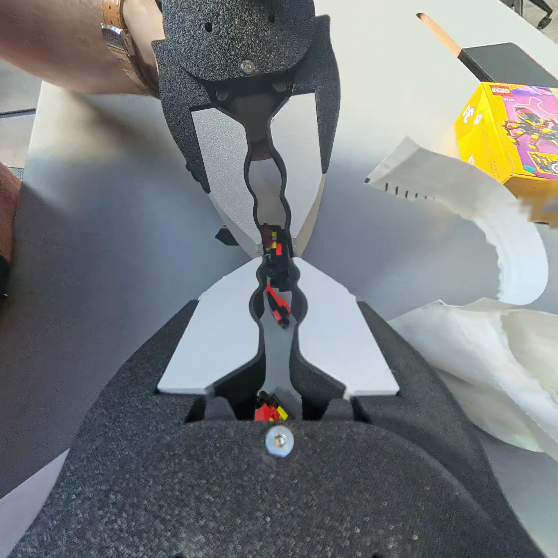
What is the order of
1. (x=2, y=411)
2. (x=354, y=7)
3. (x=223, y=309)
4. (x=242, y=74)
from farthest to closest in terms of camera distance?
(x=354, y=7) → (x=2, y=411) → (x=242, y=74) → (x=223, y=309)

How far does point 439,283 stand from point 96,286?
0.979 feet

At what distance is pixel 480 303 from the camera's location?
0.322 ft

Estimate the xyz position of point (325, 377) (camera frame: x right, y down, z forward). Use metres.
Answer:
(0.013, 0.028, 0.066)

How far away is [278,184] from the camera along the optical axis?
0.818ft

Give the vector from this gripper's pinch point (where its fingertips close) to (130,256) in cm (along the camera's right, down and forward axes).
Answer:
(-13.4, -1.0, 6.9)

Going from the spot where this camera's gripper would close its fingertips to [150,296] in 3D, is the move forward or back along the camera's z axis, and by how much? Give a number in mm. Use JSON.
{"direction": "forward", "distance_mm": 55}

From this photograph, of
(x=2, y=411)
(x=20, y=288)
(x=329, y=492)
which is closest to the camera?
(x=329, y=492)

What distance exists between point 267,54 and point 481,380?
0.624 ft

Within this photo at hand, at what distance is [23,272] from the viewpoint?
204 mm

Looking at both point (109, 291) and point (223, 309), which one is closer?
point (223, 309)

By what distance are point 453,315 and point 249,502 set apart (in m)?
0.12

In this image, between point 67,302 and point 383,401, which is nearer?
point 383,401

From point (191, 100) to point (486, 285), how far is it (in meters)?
0.26

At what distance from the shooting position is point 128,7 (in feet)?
0.51

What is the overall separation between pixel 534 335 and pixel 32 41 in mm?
413

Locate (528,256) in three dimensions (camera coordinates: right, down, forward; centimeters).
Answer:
(11.4, -1.0, 10.7)

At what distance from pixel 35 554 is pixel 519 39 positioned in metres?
0.69

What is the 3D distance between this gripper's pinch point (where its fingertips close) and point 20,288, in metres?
0.23

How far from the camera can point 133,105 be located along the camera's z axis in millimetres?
294

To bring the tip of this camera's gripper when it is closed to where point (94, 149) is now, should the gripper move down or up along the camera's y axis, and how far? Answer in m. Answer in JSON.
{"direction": "up", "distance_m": 0.136}

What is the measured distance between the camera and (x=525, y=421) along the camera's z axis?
11.8 cm

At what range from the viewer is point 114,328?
0.612ft

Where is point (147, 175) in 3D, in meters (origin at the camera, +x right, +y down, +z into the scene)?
(-0.140, -0.111, 0.250)

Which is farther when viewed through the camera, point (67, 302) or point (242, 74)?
point (67, 302)

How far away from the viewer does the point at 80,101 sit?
294mm

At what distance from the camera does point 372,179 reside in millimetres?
112
